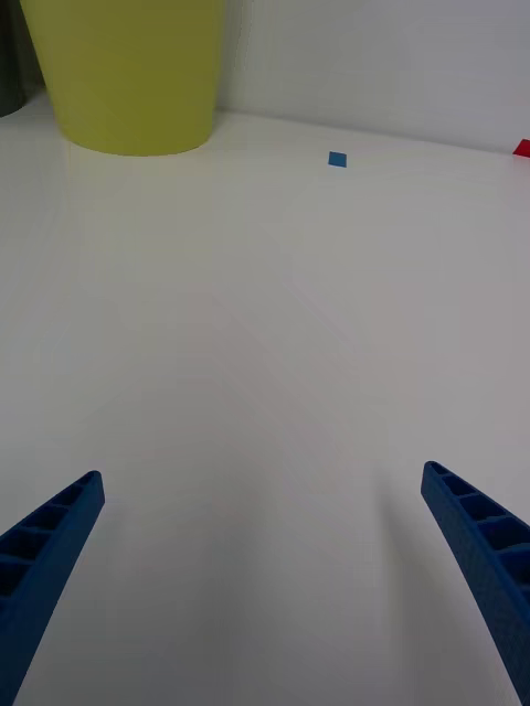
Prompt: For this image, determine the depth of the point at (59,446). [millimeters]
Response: 188mm

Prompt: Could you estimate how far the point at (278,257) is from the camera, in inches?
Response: 12in

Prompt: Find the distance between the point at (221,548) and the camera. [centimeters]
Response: 17cm

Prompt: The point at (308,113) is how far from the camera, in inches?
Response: 21in

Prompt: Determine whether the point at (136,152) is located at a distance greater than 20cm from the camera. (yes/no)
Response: yes

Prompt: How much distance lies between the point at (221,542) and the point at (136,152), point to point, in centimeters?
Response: 37cm

